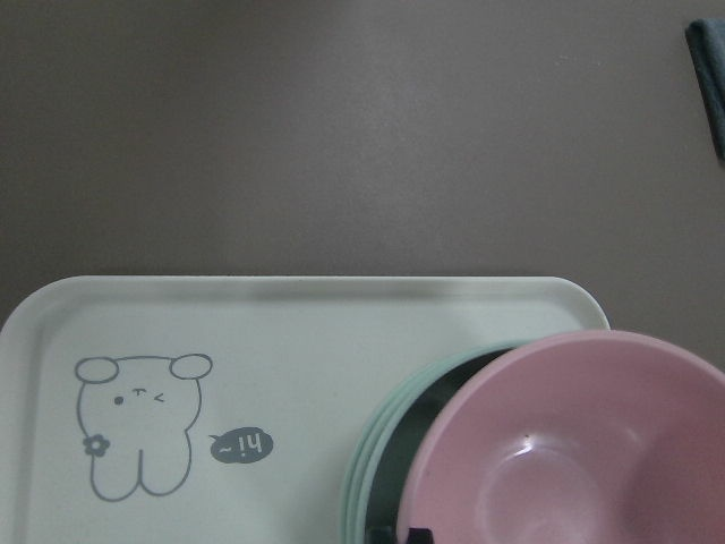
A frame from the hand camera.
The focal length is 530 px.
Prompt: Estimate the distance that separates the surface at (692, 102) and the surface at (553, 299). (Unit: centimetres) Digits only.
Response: 20.5

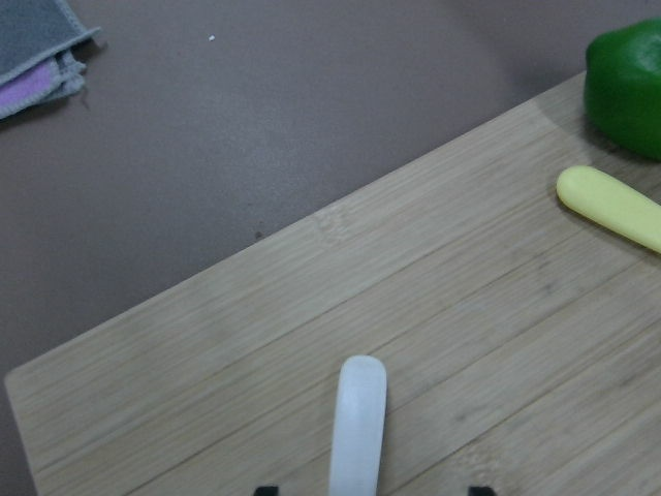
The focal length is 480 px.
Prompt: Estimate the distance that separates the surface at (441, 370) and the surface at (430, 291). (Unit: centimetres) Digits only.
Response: 3.1

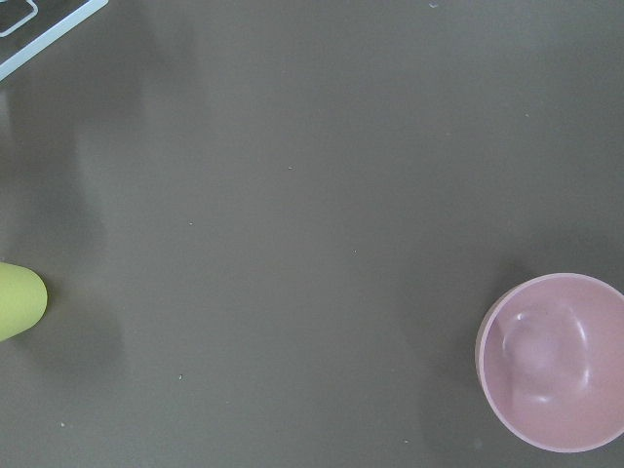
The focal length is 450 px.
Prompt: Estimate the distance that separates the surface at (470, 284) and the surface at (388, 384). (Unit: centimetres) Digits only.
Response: 11.2

